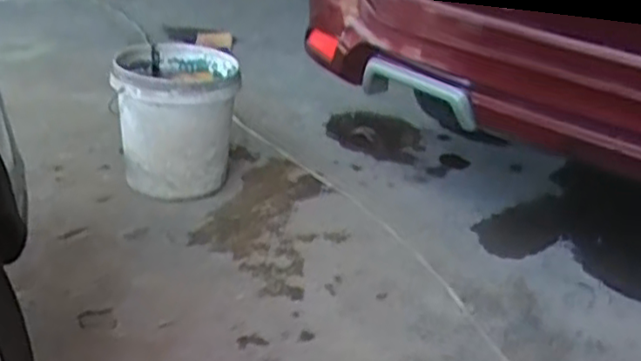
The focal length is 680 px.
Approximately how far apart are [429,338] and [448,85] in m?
0.47

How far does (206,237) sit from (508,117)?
0.69 metres

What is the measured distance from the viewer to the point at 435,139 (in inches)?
85.02

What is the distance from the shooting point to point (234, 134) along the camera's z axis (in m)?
2.05

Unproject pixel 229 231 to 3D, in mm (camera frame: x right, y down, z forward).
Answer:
(-201, 113, 1510)

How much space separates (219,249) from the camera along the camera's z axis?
1.46 meters

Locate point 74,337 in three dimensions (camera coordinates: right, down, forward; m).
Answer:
(-0.435, 0.276, 1.208)

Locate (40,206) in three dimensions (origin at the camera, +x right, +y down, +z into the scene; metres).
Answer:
(-0.639, 0.059, 1.559)

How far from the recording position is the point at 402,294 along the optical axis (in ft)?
4.45

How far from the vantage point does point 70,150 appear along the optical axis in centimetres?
178.9

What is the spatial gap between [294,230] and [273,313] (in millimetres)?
302

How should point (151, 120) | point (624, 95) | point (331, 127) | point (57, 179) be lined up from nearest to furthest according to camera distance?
point (624, 95), point (151, 120), point (57, 179), point (331, 127)

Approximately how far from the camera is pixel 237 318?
51.39 inches

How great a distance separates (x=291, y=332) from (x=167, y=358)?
228 mm

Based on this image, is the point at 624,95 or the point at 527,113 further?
the point at 527,113

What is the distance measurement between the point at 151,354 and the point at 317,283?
1.202 ft

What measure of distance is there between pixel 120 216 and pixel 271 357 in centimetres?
60.4

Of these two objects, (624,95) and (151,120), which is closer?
(624,95)

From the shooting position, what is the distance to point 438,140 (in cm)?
214.9

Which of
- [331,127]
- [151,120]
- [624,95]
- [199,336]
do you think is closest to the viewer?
[624,95]

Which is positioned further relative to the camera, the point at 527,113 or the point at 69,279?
the point at 69,279

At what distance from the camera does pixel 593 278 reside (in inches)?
58.33

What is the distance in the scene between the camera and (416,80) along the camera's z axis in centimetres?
127.7
